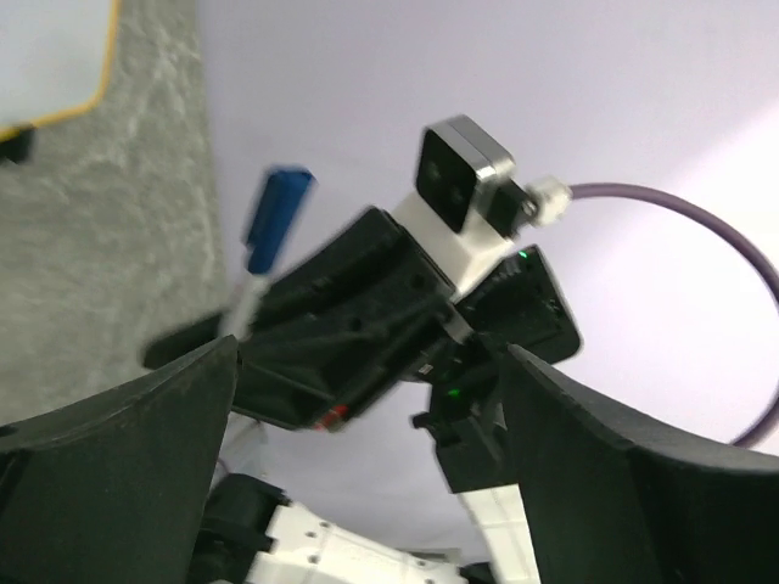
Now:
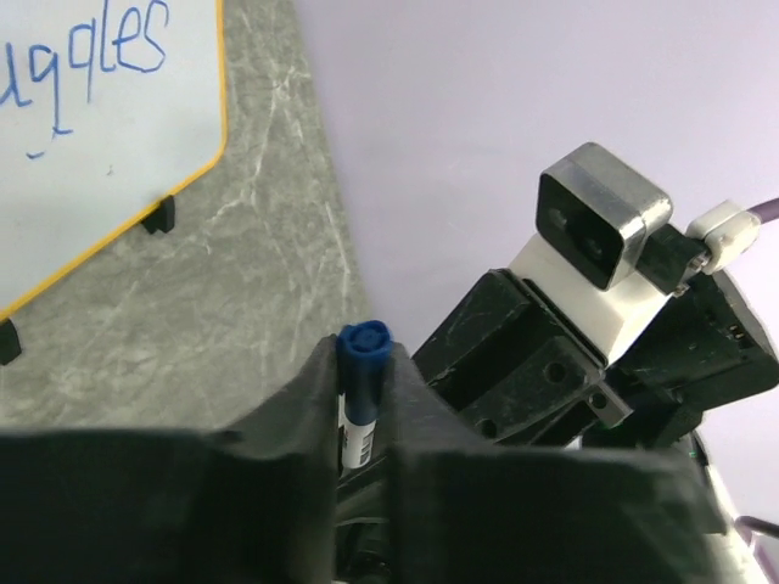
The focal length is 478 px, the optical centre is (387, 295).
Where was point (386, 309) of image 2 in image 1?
hidden
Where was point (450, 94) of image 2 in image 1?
[336, 107]
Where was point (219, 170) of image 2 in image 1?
[89, 120]
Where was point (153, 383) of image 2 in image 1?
out of view
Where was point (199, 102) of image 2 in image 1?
[83, 37]
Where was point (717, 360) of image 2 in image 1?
[533, 326]
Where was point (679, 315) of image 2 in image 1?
[510, 288]
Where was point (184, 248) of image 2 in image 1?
[35, 189]
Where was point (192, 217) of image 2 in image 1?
[49, 159]
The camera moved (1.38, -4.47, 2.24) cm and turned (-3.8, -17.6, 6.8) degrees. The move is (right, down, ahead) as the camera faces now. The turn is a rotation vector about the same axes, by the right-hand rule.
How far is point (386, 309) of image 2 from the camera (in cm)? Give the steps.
In image 1: hidden, so can't triangulate
Depth ≈ 72.1 cm
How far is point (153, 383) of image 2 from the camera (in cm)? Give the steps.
In image 1: out of view, so can't triangulate
Depth ≈ 38.4 cm
